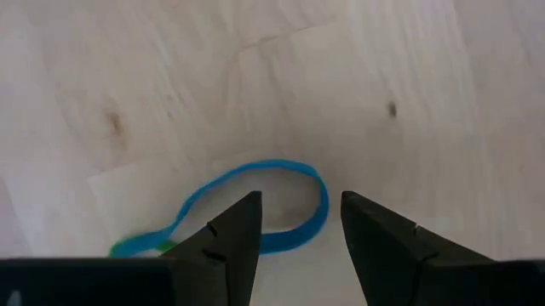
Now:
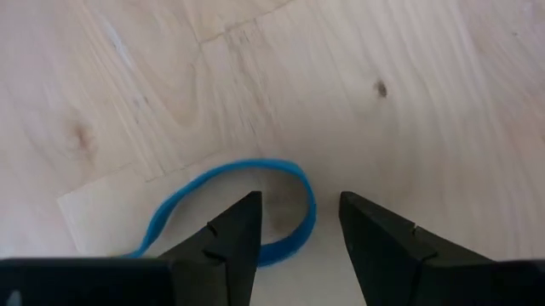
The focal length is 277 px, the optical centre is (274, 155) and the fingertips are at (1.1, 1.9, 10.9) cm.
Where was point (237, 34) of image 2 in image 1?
[270, 46]
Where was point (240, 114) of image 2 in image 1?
[266, 118]
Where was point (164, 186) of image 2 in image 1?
[190, 177]
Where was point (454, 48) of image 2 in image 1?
[456, 81]
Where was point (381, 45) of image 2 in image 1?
[396, 72]
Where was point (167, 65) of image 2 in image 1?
[203, 68]
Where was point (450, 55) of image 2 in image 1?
[452, 87]
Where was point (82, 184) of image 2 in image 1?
[113, 167]
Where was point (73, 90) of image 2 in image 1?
[113, 82]
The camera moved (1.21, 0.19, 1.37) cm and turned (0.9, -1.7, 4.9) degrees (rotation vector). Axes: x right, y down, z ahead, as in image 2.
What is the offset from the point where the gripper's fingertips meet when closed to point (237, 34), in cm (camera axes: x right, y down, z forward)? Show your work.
Match in image 1: (270, 46)
Lens distortion: small
Corrected for the turn = (270, 46) rotated by (-0.9, 1.7, -4.9) degrees = (269, 51)
Parallax in x = 269 - 237 = 32 px
Pixels from centre = 269 - 274 = -5 px
Depth = (focal length * move right - pixels from centre * move ahead) / parallax = (277 * 1.21 - (-5) * 1.37) / 32 = (335.17 - (-6.85)) / 32 = 342.02 / 32 = 10.7 cm
Right of the camera = (x - centre x) * depth / focal length = (237 - 274) * 10.7 / 277 = -1.4 cm
Down from the camera = (y - centre y) * depth / focal length = (34 - 155) * 10.7 / 277 = -4.7 cm
From the fingertips = (right, down, depth) - fingertips = (-1.4, -4.7, 10.7) - (1.1, 1.9, 10.9) = (-2.5, -6.6, -0.2) cm
Between the fingers? no
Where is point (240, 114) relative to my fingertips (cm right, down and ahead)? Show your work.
Match in image 1: (266, 118)
Lens distortion: small
Corrected for the turn = (266, 118) rotated by (-0.9, 1.7, -4.9) degrees = (271, 123)
Parallax in x = 271 - 240 = 31 px
Pixels from centre = 271 - 274 = -3 px
Depth = (focal length * move right - pixels from centre * move ahead) / parallax = (277 * 1.21 - (-3) * 1.37) / 31 = (335.17 - (-4.11)) / 31 = 339.28 / 31 = 10.9 cm
Right of the camera = (x - centre x) * depth / focal length = (240 - 274) * 10.9 / 277 = -1.3 cm
Down from the camera = (y - centre y) * depth / focal length = (114 - 155) * 10.9 / 277 = -1.6 cm
From the fingertips = (right, down, depth) - fingertips = (-1.3, -1.6, 10.9) - (1.1, 1.9, 10.9) = (-2.4, -3.5, 0.0) cm
Between the fingers? no
